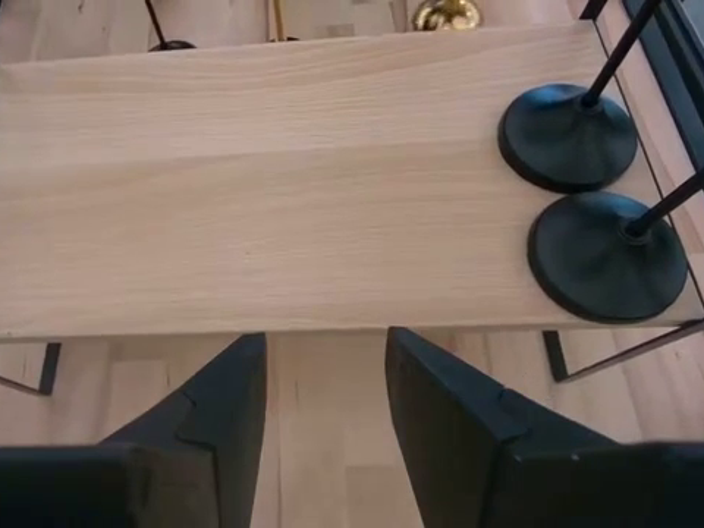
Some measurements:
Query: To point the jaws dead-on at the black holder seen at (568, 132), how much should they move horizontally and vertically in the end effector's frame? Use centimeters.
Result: 13.8 cm right / 3.4 cm up
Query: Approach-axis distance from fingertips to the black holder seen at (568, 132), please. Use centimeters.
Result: 16.1 cm
